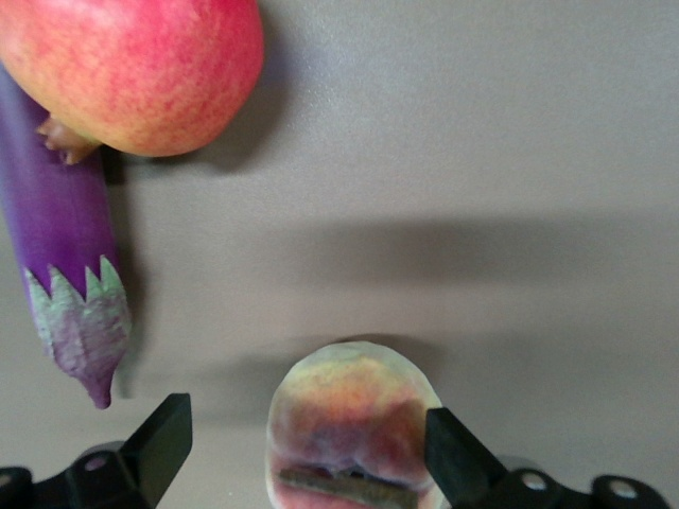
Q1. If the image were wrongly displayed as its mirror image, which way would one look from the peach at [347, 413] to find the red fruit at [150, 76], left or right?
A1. Right.

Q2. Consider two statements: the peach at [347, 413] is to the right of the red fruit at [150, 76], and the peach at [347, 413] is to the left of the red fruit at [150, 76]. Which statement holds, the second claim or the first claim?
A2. The first claim.

